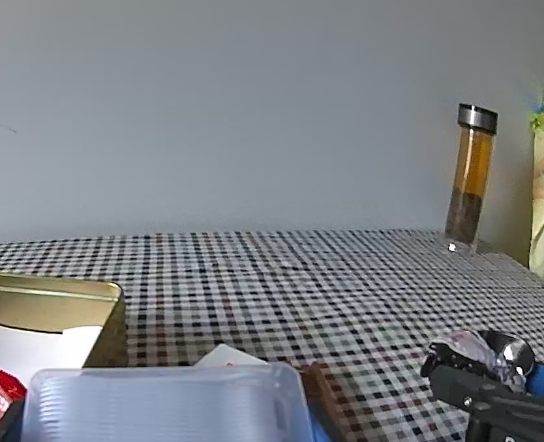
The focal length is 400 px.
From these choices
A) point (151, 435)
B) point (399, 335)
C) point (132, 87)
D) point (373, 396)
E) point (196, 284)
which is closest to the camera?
point (151, 435)

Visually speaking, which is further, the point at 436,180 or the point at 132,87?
the point at 436,180

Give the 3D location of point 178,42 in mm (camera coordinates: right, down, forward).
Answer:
(-93, -209, 420)

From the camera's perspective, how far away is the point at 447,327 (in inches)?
13.31

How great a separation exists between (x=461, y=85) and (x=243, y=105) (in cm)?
36.7

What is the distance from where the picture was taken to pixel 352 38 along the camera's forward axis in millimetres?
487

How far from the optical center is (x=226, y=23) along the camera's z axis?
0.431m

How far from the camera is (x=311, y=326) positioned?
310 millimetres

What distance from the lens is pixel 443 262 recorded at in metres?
0.503

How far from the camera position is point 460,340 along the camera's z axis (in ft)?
0.656

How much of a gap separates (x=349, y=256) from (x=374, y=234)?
0.366ft

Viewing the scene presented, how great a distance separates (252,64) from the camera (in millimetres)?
456

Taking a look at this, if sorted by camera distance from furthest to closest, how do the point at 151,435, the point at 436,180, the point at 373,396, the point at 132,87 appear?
the point at 436,180
the point at 132,87
the point at 373,396
the point at 151,435

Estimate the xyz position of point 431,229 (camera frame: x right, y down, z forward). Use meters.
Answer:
(0.266, 0.002, 0.625)

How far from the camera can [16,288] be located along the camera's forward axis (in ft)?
0.742

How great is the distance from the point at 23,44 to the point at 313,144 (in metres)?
0.370

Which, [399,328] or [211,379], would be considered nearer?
[211,379]

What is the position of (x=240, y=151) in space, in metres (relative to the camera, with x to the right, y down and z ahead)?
(-0.036, -0.085, 0.483)

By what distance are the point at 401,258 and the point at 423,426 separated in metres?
0.293

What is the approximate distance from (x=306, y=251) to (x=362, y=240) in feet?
0.354

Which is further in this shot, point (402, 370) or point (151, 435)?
point (402, 370)

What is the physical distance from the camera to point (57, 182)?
417mm

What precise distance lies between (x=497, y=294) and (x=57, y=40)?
58.6cm
